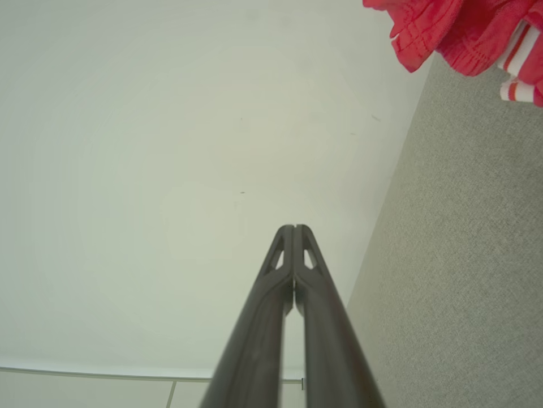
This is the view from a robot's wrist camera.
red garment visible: yes
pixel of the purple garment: not visible
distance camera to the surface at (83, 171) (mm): 612
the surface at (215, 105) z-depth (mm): 508
